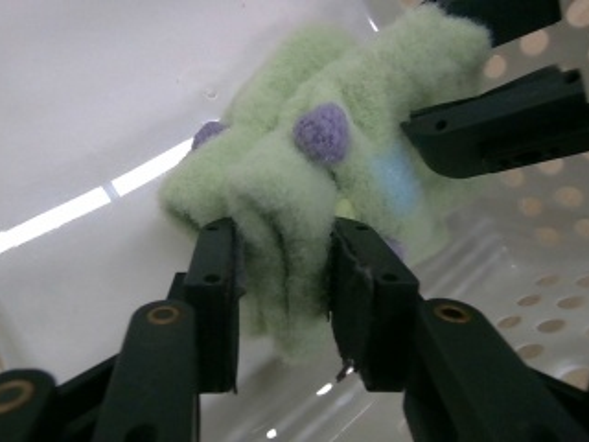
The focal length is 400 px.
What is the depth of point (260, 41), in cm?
16.7
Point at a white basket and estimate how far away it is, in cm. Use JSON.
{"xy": [30, 96], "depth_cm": 13.3}
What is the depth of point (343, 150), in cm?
9.4
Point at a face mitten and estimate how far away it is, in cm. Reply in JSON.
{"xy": [192, 188], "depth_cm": 9.7}
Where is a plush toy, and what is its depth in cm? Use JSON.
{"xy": [304, 161], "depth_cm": 9.2}
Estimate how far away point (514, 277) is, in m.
0.18
